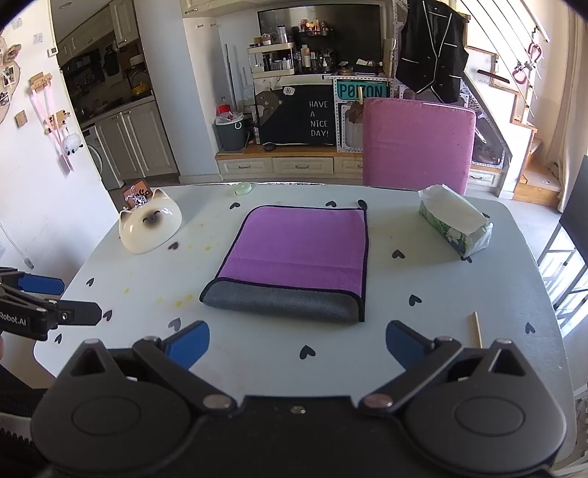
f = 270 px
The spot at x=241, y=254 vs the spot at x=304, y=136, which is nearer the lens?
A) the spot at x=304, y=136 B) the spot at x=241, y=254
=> B) the spot at x=241, y=254
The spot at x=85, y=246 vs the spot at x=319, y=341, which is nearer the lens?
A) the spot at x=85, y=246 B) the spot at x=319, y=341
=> B) the spot at x=319, y=341
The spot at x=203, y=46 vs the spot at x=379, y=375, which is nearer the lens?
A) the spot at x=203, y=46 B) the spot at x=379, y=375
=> B) the spot at x=379, y=375
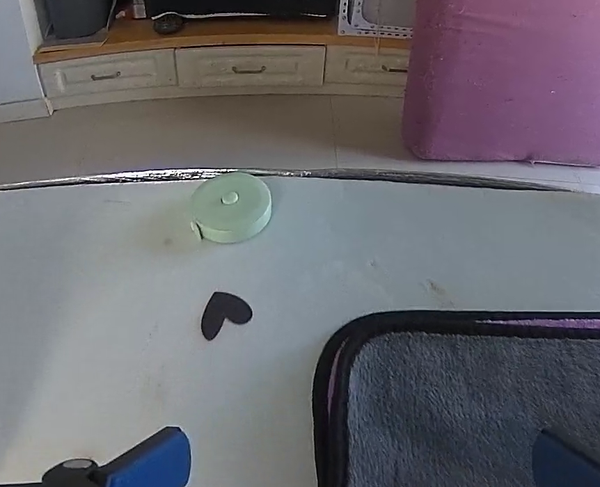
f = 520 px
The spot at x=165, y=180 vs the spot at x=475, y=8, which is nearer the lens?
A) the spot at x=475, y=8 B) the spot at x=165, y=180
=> B) the spot at x=165, y=180
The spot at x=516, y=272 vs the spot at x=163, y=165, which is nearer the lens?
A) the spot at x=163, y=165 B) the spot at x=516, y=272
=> B) the spot at x=516, y=272
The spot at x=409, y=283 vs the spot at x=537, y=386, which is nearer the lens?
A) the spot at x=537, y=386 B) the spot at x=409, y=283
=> A) the spot at x=537, y=386
